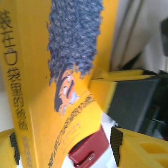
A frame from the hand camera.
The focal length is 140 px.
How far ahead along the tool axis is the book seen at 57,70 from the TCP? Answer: ~0.030 m
